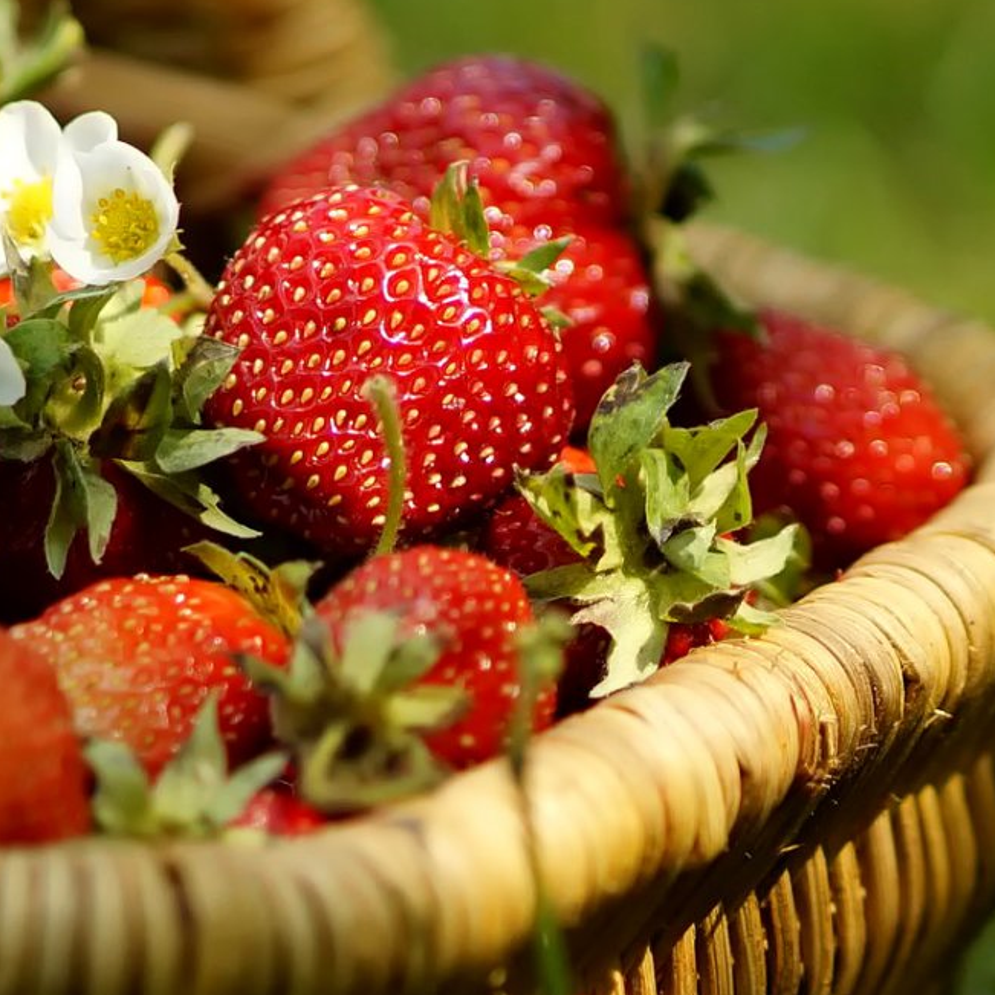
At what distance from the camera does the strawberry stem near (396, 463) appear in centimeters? Estimated at 40 centimeters.
